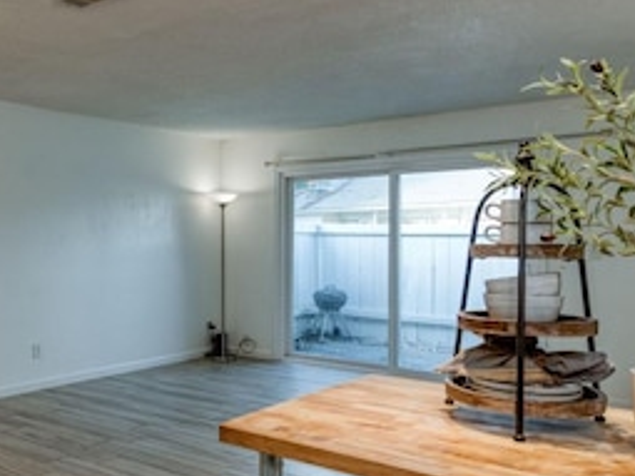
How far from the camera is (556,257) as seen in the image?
5.56 feet

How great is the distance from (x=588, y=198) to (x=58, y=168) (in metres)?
4.62

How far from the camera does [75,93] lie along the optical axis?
4647 millimetres

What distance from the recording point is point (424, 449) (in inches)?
58.3

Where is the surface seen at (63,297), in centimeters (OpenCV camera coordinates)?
(-219, 52, 532)

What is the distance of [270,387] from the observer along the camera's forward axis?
564cm

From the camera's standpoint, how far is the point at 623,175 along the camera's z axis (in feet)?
5.11

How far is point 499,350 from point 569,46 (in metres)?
3.03

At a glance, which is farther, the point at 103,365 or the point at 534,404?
the point at 103,365

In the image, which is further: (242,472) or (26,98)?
(26,98)

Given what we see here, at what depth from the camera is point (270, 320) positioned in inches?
274

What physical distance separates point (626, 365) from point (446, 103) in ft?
7.76

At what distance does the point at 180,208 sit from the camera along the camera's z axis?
6.72 metres

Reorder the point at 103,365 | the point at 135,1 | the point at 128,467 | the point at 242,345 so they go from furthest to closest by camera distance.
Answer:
the point at 242,345 > the point at 103,365 > the point at 128,467 > the point at 135,1

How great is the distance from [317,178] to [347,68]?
2.49 m

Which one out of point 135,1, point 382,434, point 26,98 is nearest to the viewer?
point 382,434

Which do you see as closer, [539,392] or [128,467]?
[539,392]

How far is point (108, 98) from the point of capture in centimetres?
487

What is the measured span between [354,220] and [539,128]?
5.83ft

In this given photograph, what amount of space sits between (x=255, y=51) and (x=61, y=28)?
3.77 feet

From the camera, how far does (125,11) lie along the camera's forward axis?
305 centimetres

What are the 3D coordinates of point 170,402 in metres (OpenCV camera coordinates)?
(-1.16, 1.27, 4.96)

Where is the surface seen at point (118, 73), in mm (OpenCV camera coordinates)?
(-1322, -1085, 4168)
